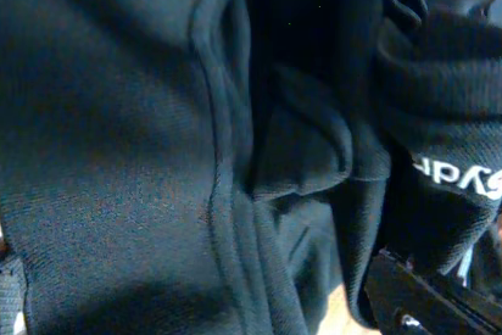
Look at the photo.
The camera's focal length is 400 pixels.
- the logo left-right offset: 2.8 inches to the right
- Fingers up or down in cam image for the logo: up
